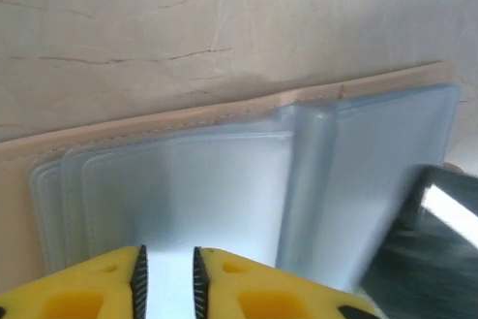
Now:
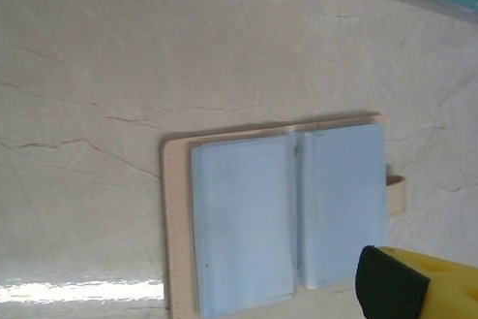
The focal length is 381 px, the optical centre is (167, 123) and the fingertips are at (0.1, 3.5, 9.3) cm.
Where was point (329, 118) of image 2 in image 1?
[363, 73]
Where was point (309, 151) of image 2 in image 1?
[318, 141]
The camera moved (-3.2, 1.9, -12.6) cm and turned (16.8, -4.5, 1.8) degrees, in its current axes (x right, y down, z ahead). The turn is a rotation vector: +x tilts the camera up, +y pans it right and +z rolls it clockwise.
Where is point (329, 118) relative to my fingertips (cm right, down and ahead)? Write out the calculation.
Same point in image 1: (363, 73)
Lens distortion: small
Corrected for the turn = (363, 73) rotated by (-16.8, 4.5, -1.8) degrees = (403, 179)
Shift in x = 403 - 329 = 74 px
Pixels from centre = 403 - 167 = 236 px
Depth = (focal length · move right - pixels from centre · move ahead) / shift = (381 · (-3.2) - 236 · (-12.6)) / 74 = (-1219.2 - (-2973.6)) / 74 = 1754.4 / 74 = 23.7 cm
Right of the camera = (x - centre x) · depth / focal length = (329 - 167) · 23.7 / 381 = 10.1 cm
Down from the camera = (y - centre y) · depth / focal length = (118 - 123) · 23.7 / 381 = -0.3 cm
Offset = (right, down, depth) - fingertips = (10.1, -0.3, 23.7) - (0.1, 3.5, 9.3) = (10.0, -3.8, 14.4) cm
Between the fingers? no
